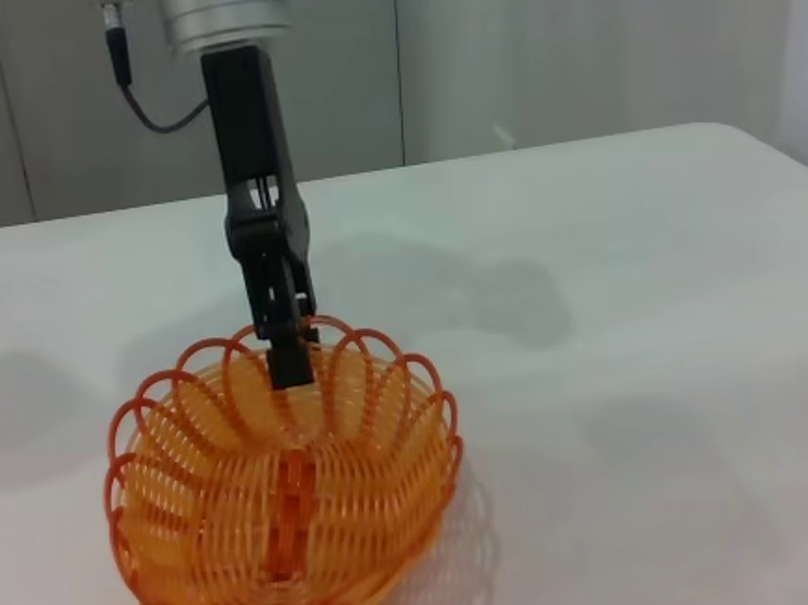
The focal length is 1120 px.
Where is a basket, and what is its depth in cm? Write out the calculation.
Pixel: (268, 513)
Endpoints: (108, 518), (460, 459)
Span in the image = √((460 - 108)² + (518 - 459)²) = 357 px
Physical span ≈ 14.3 cm
Depth = focal length × physical span / span in the image = 1120 × 14.3 / 357 = 44.9 cm
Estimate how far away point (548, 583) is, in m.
0.442
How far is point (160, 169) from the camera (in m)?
2.082
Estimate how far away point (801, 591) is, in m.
0.436
